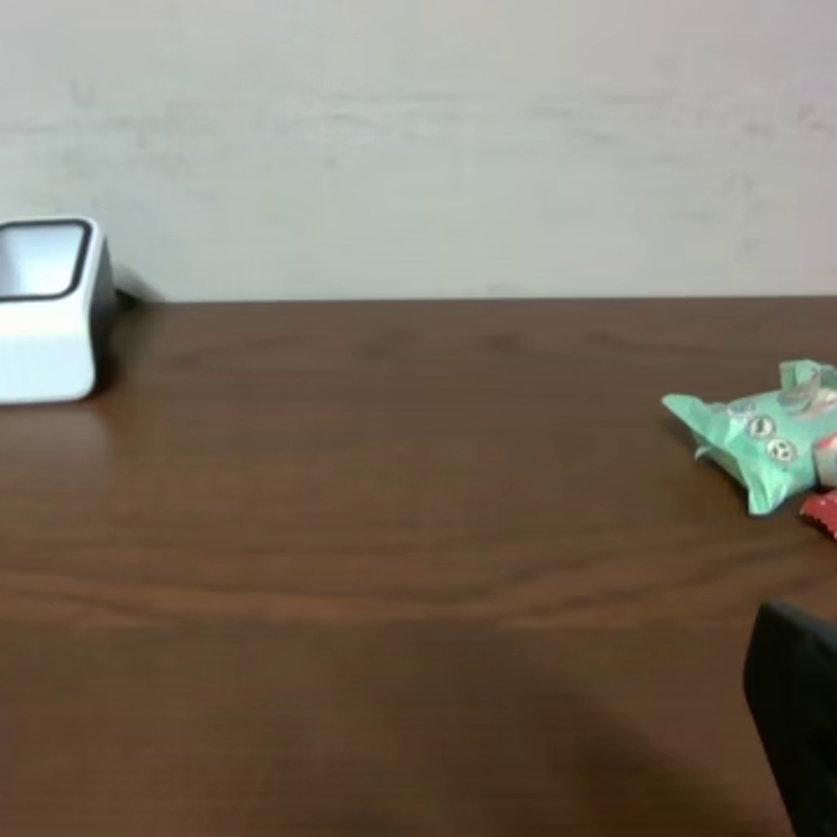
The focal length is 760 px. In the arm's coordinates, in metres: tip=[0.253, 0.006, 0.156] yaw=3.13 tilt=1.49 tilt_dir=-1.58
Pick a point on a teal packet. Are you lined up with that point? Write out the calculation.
Teal packet: at (756, 433)
Spot straight below the gripper: below the image
Error right in the image ≈ 0.207 m
Error up in the image ≈ 0.263 m
Image right, in the arm's axes = (cos(yaw), sin(yaw)) = (cos(3.13), sin(3.13)) = (-1.000, 0.012)
Image up, in the arm's axes = (-sin(yaw), cos(yaw)) = (-0.012, -1.000)
Move = error right × image right + error up × image up = 0.207 × (-1.000, 0.012) + 0.263 × (-0.012, -1.000) = (-0.210, -0.261) m
Target = tip + move = (0.253, 0.006) + (-0.210, -0.261) = (0.043, -0.255) m
Distance to move = √((-0.210)² + (-0.261)²) = 0.335 m
Lined up (within 0.02 m)? 0.335 ≥ 0.02, so no
